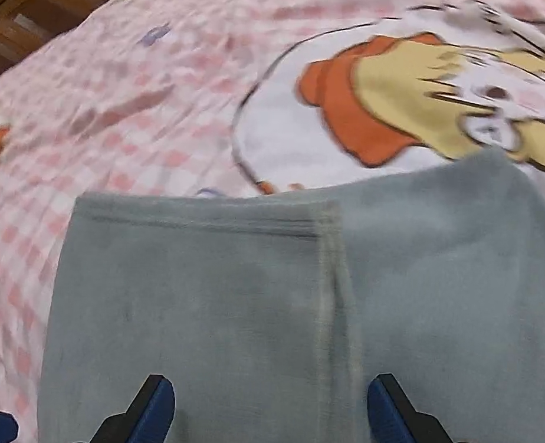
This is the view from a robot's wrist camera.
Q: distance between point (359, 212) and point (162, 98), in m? ~0.279 m
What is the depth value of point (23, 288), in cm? ~23.1 cm
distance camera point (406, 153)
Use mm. ~170 mm
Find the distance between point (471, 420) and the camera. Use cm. ~9.1 cm
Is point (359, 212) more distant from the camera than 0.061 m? yes
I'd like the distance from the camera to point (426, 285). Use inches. ~4.7 in
